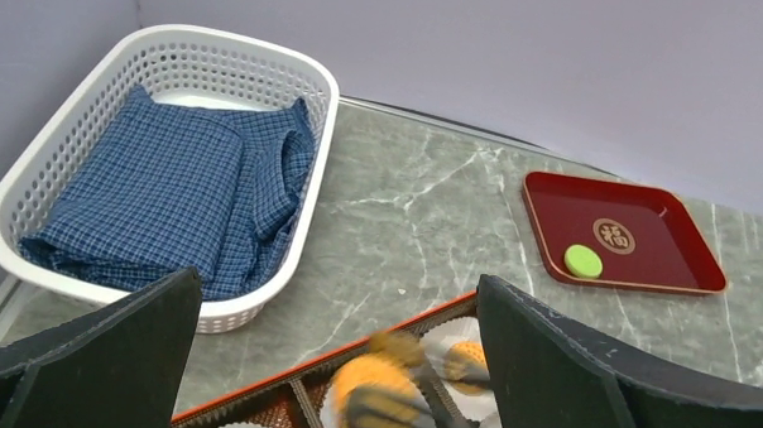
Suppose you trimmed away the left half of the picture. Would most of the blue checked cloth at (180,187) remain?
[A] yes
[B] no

B

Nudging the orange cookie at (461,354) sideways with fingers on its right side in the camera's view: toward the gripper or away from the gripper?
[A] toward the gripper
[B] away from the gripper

A

